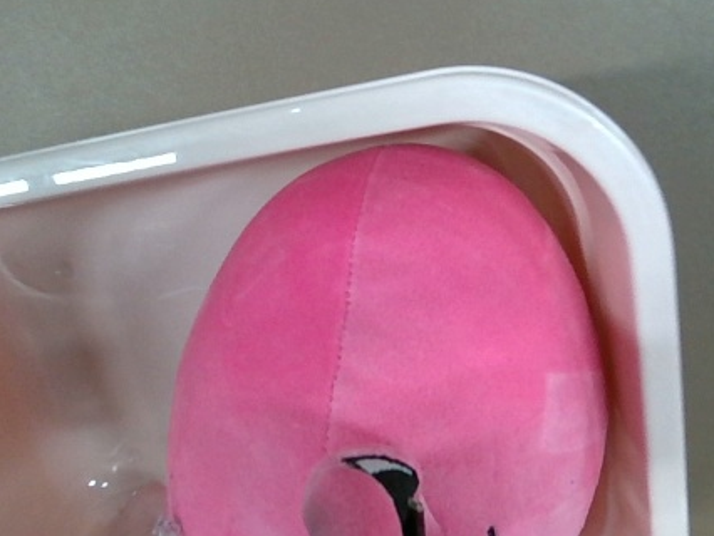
* **the toy at (396, 332) camera range:** 17.5 cm
* **camera-to-point at (186, 116) distance:** 31.9 cm
* **the point at (587, 365) distance from viewpoint:** 19.7 cm
* **distance camera to the point at (139, 253):** 33.9 cm
